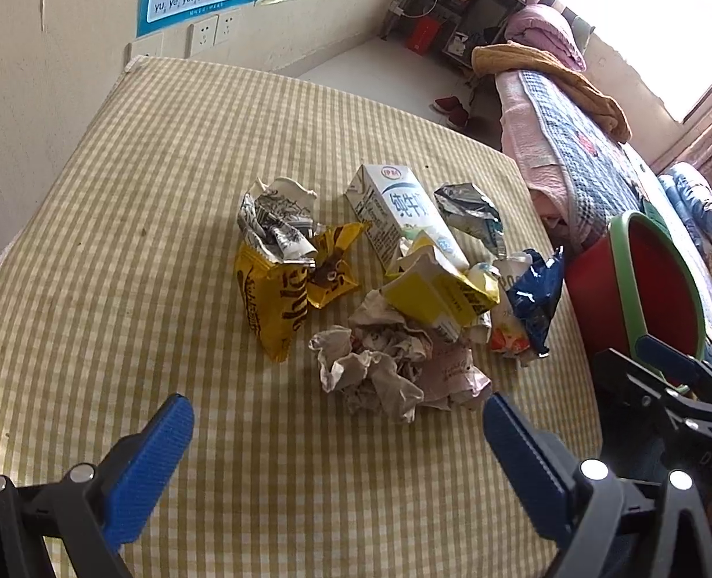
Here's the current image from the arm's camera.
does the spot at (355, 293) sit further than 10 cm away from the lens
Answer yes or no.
Yes
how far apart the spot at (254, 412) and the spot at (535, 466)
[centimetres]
16.1 cm
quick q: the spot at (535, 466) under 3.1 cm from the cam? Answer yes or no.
No
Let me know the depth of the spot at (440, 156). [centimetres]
41.3 cm
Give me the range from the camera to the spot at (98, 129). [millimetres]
240 mm
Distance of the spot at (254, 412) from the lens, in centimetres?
19.3 cm
